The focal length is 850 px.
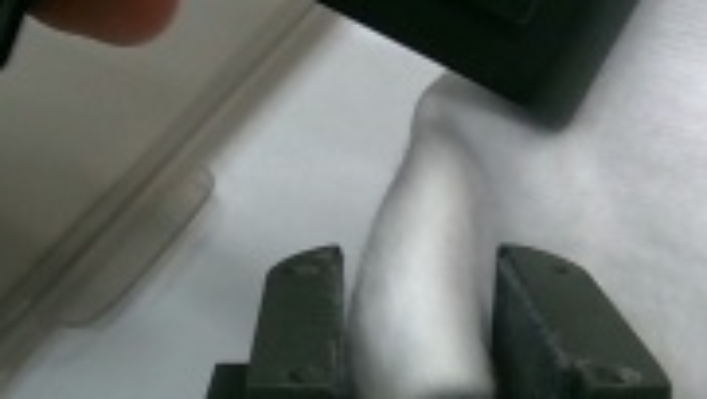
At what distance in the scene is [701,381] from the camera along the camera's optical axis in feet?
0.29

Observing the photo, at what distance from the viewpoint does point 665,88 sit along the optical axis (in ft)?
0.34

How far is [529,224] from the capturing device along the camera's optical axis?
9.8cm

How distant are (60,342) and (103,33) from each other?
0.07m

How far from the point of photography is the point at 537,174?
9.8 centimetres

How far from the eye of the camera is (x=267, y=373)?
73mm

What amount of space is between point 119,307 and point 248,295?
0.079 feet

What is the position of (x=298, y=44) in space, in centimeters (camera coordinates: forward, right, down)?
(20.5, -1.3, -3.6)

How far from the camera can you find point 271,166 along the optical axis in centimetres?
17.8

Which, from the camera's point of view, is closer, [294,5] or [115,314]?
[115,314]

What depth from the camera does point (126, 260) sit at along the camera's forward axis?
162mm

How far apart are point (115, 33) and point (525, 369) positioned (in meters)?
0.07

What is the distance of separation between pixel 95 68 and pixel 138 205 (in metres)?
0.05

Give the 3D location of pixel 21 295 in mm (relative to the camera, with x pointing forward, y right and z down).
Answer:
(157, -62, 18)

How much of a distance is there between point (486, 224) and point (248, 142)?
0.09m

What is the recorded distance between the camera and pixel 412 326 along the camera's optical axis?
9.0 cm

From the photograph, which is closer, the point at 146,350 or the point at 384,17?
the point at 384,17

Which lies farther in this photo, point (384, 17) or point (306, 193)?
point (306, 193)

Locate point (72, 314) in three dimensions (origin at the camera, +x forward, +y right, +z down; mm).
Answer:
(154, -51, 21)

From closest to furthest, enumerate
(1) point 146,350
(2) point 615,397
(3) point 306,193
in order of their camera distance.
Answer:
(2) point 615,397 → (1) point 146,350 → (3) point 306,193

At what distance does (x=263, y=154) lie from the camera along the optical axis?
0.593 feet

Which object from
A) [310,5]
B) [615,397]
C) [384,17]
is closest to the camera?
[615,397]

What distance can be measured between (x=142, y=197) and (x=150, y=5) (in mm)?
71
